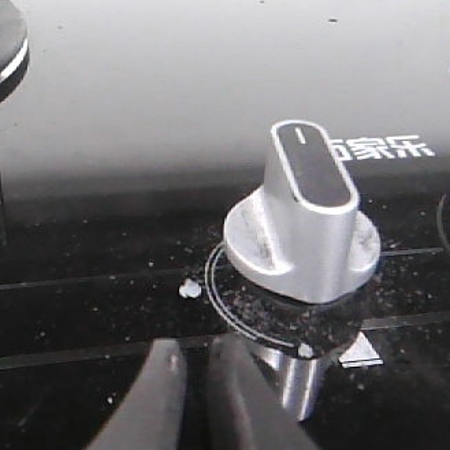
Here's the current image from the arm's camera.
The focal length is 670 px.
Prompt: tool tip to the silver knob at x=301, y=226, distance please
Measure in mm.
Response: 57

